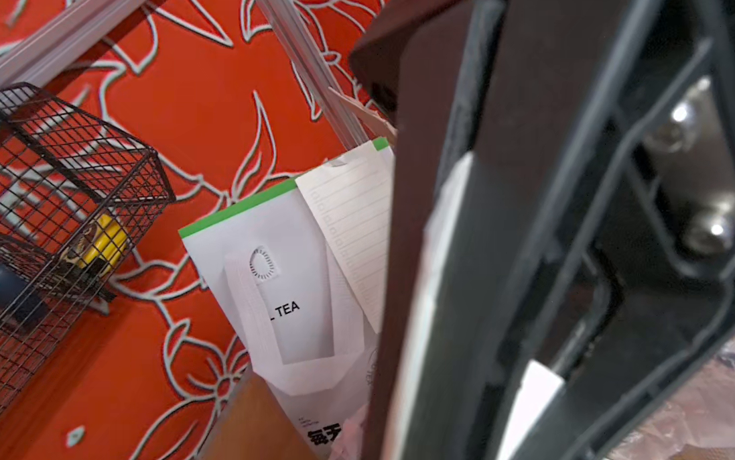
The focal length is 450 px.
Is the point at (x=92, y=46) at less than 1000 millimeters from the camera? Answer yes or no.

yes

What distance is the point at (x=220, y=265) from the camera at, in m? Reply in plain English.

The point at (x=220, y=265) is at a depth of 0.423 meters.

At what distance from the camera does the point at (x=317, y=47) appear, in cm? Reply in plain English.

From the viewpoint of this photo, the point at (x=317, y=47) is 81.0 centimeters away.

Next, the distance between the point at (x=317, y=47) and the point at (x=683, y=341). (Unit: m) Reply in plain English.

Measured in 3D, the distance from the point at (x=317, y=47) to the point at (x=683, y=341) is 0.811 meters.

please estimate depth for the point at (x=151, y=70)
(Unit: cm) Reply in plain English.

The point at (x=151, y=70) sits 63.5 centimeters from the camera.

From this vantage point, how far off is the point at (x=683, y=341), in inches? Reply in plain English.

The point at (x=683, y=341) appears at a camera distance of 2.5 inches.

